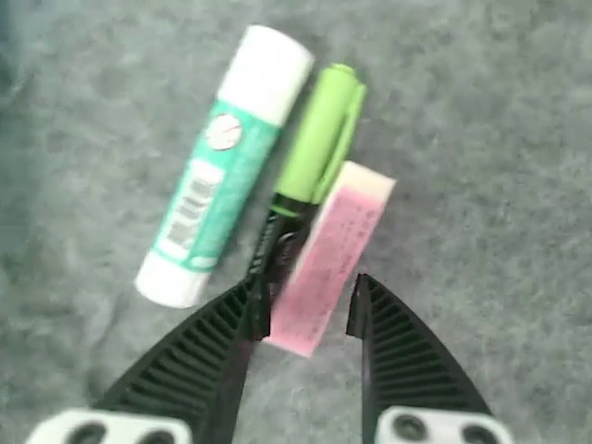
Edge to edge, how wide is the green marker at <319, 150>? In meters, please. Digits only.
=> 0.015
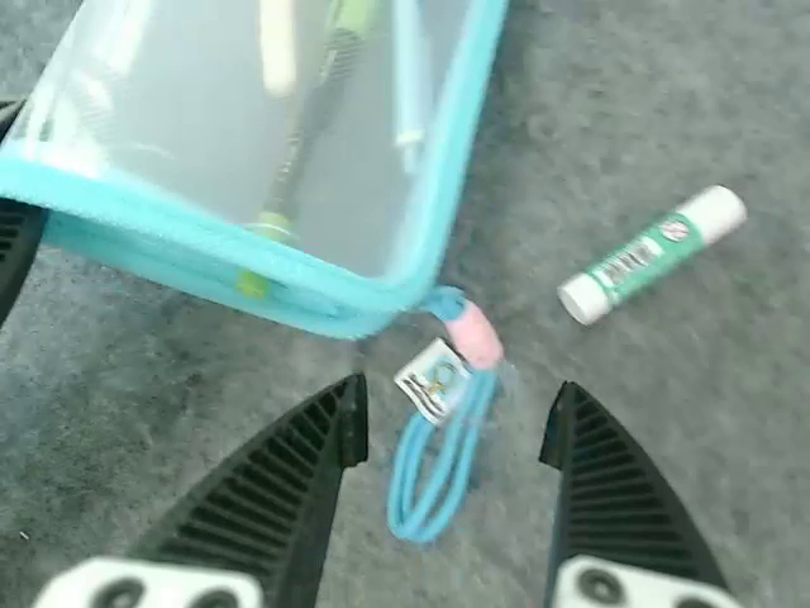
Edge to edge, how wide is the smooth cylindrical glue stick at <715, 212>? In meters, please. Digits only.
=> 0.019
